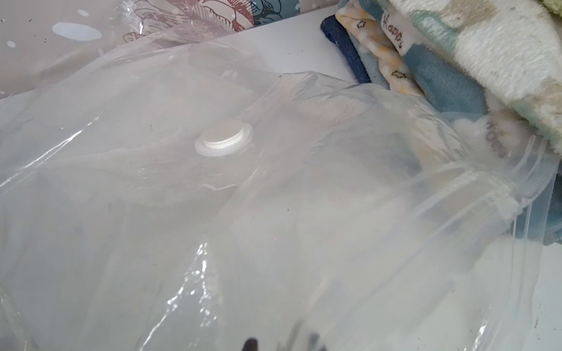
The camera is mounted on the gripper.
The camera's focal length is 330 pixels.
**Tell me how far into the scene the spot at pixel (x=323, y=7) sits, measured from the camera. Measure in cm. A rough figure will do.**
61 cm or so.

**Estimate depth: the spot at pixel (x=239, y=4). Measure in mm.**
The camera is 561 mm from the spot at pixel (x=239, y=4).

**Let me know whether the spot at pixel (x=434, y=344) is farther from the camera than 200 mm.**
yes

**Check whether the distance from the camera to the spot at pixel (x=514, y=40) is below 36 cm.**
yes

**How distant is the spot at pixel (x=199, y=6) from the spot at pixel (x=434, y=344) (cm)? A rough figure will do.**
Close to 54 cm.

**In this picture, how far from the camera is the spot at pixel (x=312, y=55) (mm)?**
497 mm from the camera.

